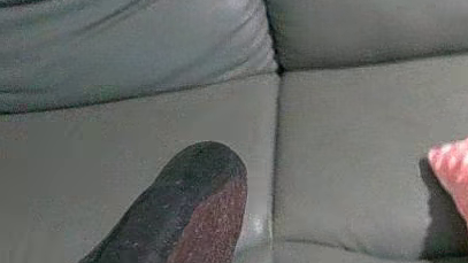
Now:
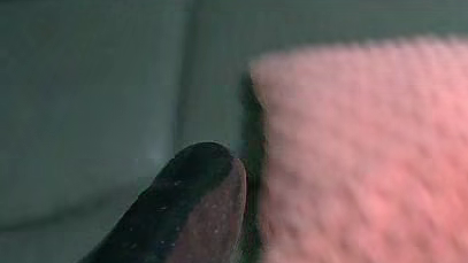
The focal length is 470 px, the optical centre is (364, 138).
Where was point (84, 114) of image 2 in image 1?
hidden
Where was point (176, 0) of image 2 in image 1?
[266, 92]
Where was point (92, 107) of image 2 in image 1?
hidden
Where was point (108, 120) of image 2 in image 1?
hidden
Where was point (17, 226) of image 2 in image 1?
out of view
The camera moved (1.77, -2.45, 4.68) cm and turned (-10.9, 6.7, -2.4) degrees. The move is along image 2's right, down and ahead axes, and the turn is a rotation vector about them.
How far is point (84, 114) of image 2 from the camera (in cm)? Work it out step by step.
Same point in image 1: hidden, so can't triangulate
Depth ≈ 41.3 cm
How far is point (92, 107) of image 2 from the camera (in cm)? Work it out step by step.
Same point in image 1: hidden, so can't triangulate
Depth ≈ 41.8 cm
